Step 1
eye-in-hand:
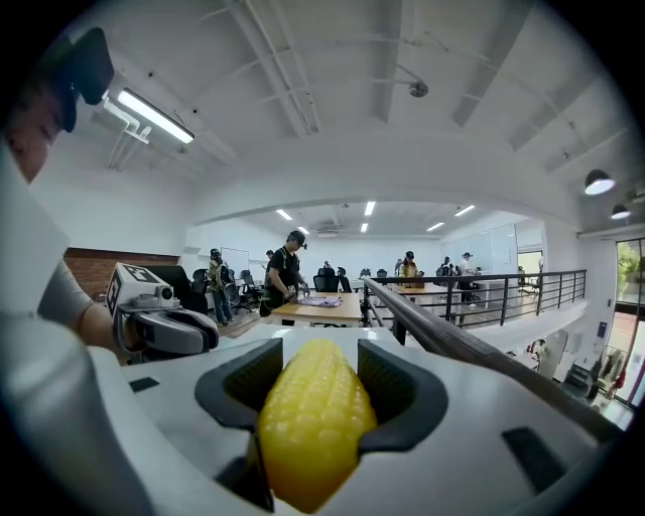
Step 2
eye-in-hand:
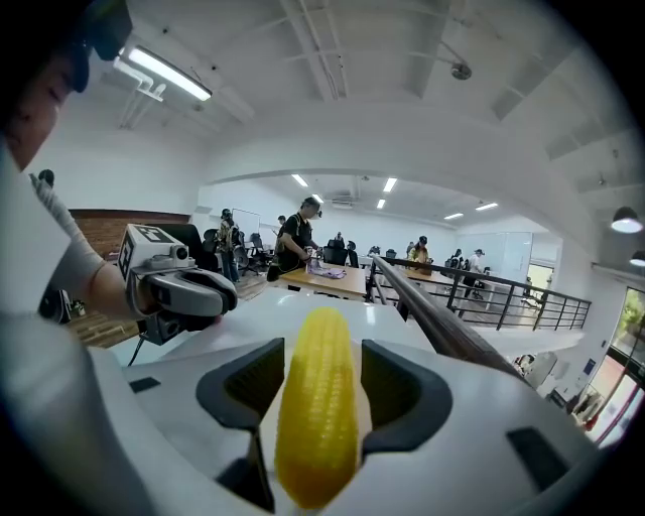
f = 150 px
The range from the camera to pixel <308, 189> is 4.67 m.
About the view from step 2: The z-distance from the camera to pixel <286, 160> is 2.02 m.
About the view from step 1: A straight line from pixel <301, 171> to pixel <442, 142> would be 2.46 m long.
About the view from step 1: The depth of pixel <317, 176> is 2.09 m.
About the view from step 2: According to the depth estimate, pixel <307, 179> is 4.26 m from the camera.
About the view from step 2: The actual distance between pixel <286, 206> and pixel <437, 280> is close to 5.25 m.
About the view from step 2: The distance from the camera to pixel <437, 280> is 2.09 m.
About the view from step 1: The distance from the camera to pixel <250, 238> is 4.68 m.
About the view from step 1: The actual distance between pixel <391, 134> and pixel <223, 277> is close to 3.99 m.
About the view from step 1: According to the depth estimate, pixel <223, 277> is 2.73 m from the camera.
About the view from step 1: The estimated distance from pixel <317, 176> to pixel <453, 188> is 2.07 m.
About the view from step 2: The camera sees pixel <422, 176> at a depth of 1.62 m.
